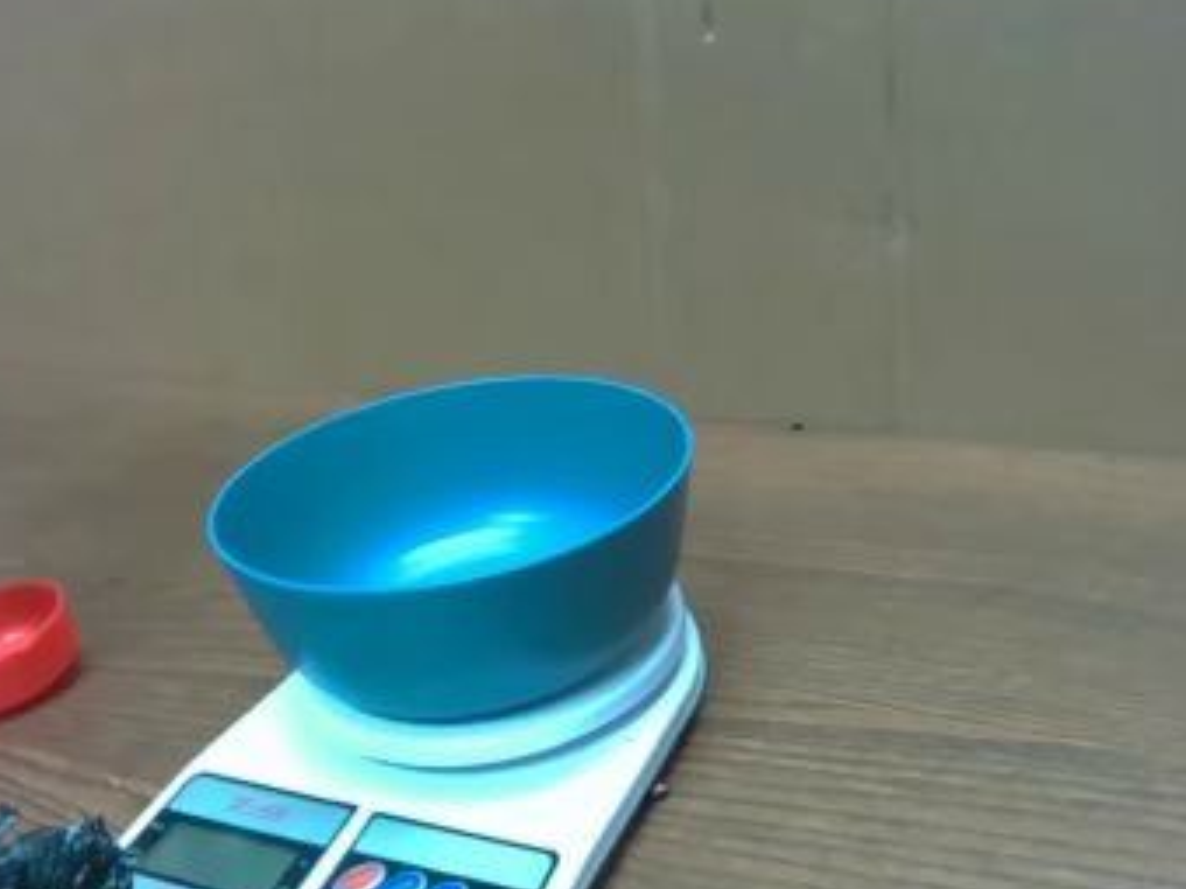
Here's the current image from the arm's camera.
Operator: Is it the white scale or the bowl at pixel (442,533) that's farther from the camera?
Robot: the bowl
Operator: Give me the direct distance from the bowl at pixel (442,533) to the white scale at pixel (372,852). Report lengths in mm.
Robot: 153 mm
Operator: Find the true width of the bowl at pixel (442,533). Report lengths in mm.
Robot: 138 mm
